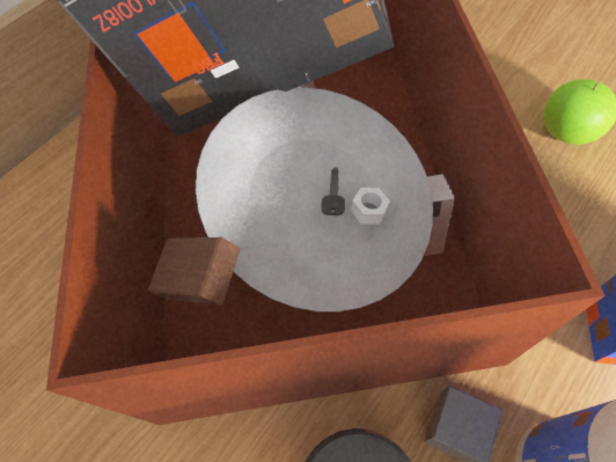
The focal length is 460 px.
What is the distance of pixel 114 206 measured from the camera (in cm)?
35.8

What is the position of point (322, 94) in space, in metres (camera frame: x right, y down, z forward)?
(0.012, -0.114, 0.385)

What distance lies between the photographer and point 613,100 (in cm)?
45.4

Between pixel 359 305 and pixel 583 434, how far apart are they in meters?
0.15

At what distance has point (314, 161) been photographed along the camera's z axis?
14.90 inches

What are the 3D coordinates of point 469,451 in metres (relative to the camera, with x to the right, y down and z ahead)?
(0.115, 0.157, 0.332)

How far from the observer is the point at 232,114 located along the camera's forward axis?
1.169 ft

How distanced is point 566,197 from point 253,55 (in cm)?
34.4

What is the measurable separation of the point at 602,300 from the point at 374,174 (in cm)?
21.9

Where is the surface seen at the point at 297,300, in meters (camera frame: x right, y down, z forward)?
(-0.008, 0.048, 0.319)

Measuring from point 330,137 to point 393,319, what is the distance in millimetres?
172

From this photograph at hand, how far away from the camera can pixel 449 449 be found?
0.34 meters

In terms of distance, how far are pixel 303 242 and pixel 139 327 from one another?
14.9cm

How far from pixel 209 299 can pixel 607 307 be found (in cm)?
32.2

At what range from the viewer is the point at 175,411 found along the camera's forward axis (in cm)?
35.1

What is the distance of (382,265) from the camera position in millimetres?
351

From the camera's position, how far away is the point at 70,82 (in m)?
0.56

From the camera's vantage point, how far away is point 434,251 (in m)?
0.44
